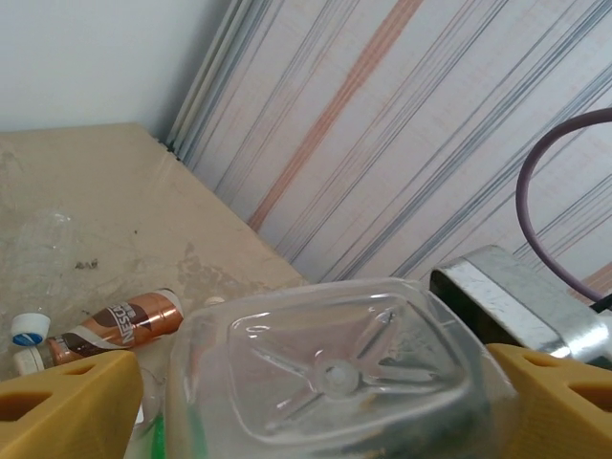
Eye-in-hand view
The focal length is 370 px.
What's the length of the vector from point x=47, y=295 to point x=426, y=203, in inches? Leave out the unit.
23.1
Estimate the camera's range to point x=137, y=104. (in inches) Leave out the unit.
30.0
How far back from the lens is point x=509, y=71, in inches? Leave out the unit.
22.2
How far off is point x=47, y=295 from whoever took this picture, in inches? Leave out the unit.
17.0
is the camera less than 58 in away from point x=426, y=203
yes
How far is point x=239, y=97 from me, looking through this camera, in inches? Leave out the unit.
29.8
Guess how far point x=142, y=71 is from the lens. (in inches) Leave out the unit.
28.0
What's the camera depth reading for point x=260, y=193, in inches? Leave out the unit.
31.7
